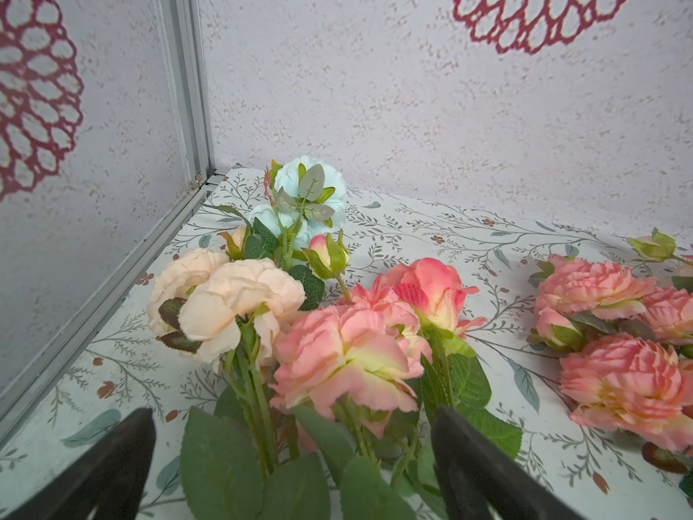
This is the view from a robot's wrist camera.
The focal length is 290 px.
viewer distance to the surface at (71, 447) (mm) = 149
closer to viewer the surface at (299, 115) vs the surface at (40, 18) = surface at (40, 18)
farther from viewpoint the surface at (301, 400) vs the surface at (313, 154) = surface at (313, 154)
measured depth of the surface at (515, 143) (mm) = 391
